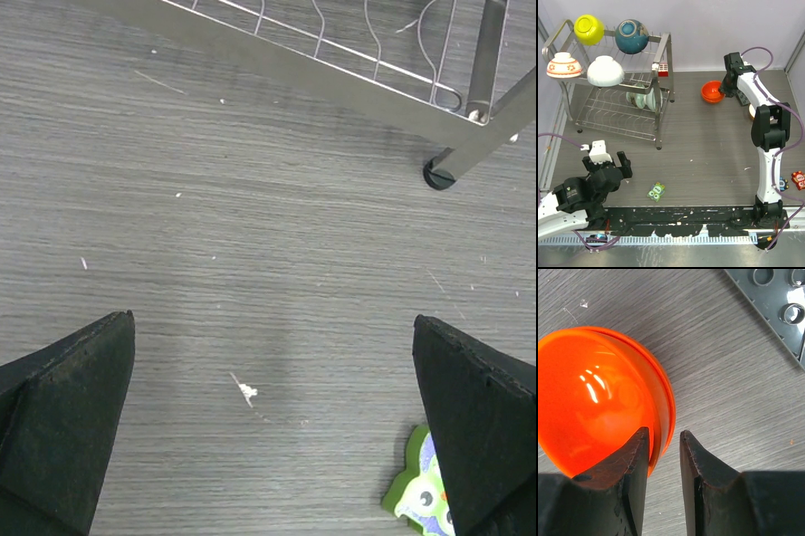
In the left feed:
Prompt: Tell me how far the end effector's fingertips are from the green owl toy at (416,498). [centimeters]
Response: 18.3cm.

